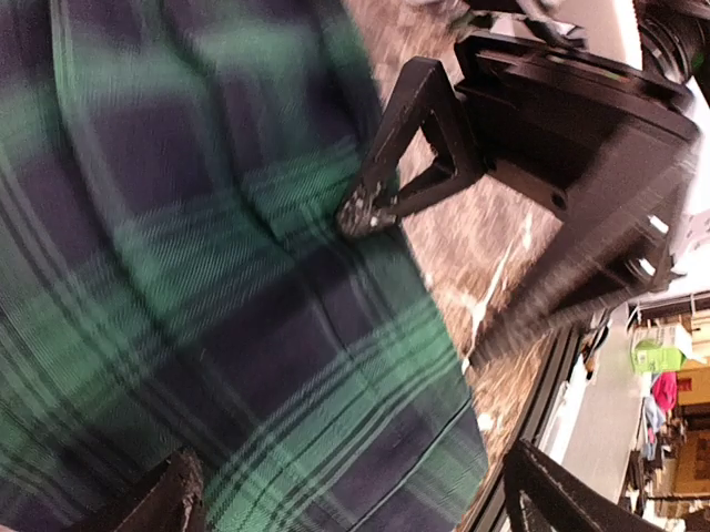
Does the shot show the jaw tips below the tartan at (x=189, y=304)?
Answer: yes
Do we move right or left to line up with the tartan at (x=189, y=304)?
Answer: left
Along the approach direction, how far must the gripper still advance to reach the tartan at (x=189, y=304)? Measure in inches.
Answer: 1.9 in
